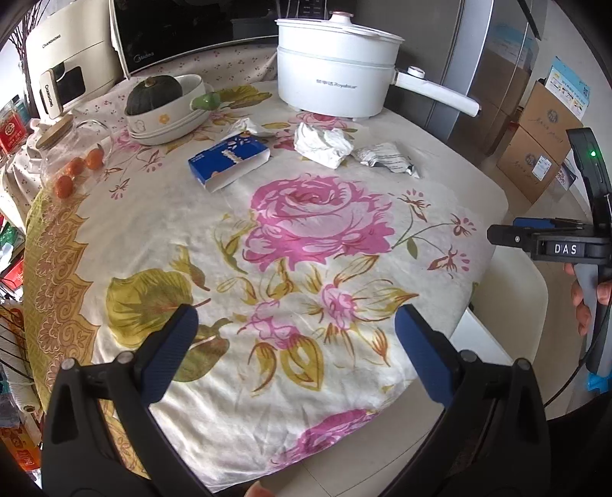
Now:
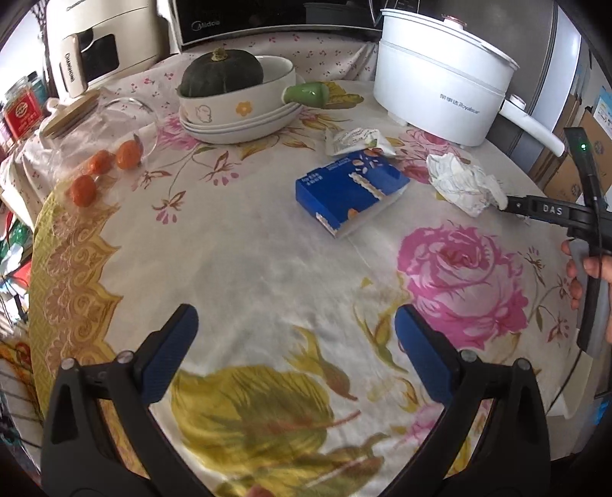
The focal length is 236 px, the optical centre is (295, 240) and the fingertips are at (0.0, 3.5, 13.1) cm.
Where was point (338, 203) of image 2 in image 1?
[209, 169]
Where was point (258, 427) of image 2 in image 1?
[149, 308]
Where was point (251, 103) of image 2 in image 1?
[168, 114]
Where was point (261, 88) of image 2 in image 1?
[175, 102]
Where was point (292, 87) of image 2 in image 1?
[197, 98]
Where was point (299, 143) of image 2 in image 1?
[205, 137]
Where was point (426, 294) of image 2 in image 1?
[270, 222]
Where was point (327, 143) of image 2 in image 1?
[221, 134]
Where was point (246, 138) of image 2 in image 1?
[169, 139]
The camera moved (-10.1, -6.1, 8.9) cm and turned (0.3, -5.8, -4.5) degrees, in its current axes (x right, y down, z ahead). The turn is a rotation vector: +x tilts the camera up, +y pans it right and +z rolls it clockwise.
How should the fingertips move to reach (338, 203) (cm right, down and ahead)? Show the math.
Same point in image 1: (209, 169)
Lens distortion: too large to triangulate
Depth by eye ≈ 17.4 cm
Right of the camera ≈ 3.2 cm
Down from the camera ≈ -2.9 cm
Offset = (right, down, depth) − fingertips = (3.2, -2.9, 17.4) − (0.0, 3.5, 13.1) = (3.2, -6.4, 4.3) cm
Would closing now pinch that exact spot? no
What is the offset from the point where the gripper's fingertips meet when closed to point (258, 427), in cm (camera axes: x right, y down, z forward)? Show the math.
Same point in image 1: (149, 308)
Lens distortion: too large to triangulate
Depth by eye ≈ 11.1 cm
Right of the camera ≈ -2.3 cm
Down from the camera ≈ 11.6 cm
Offset = (right, down, depth) − fingertips = (-2.3, 11.6, 11.1) − (0.0, 3.5, 13.1) = (-2.3, 8.1, -2.0) cm
Would closing now pinch that exact spot? no
